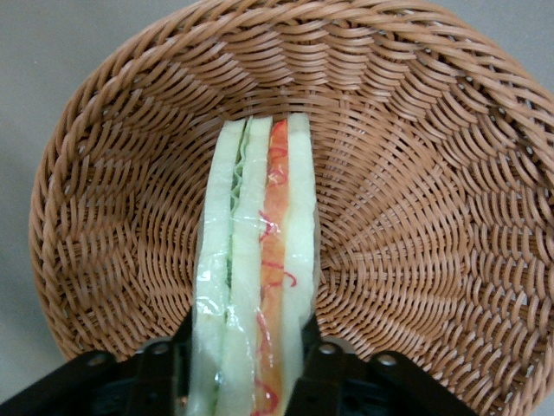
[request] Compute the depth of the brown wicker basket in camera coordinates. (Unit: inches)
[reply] 7.6
